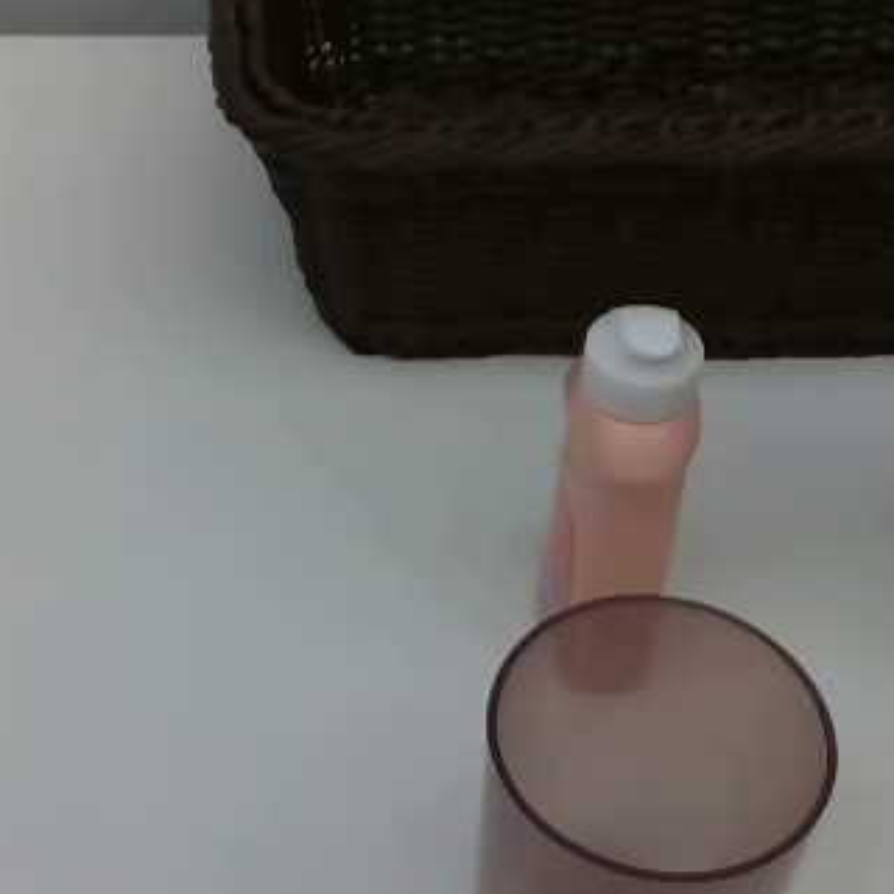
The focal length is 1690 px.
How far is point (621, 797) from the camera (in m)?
0.372
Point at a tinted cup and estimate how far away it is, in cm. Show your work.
Pixel: (657, 822)
Opposite edges: (483, 819), (804, 837)
Size in pixels = √((804 - 483)² + (837 - 819)²) = 322 px
Real size ≈ 6.5 cm
Depth = focal length × real size / size in pixels = 1690 × 6.5 / 322 = 34.1 cm
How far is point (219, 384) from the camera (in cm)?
55.7
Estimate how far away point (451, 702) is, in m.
0.474
